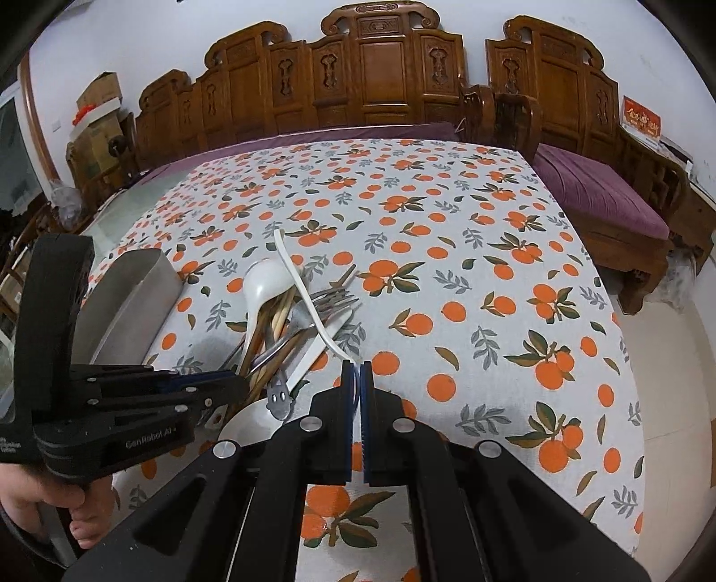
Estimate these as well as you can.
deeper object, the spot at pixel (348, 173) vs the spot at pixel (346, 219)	spot at pixel (348, 173)
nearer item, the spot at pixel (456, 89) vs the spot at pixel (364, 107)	spot at pixel (456, 89)
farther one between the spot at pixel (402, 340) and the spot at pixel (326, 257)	spot at pixel (326, 257)
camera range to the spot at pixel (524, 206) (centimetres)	32.4
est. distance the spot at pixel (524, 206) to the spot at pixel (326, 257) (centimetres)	28.9
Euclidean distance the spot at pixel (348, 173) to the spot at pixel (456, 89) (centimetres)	90.6
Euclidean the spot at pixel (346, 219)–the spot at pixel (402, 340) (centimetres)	18.4
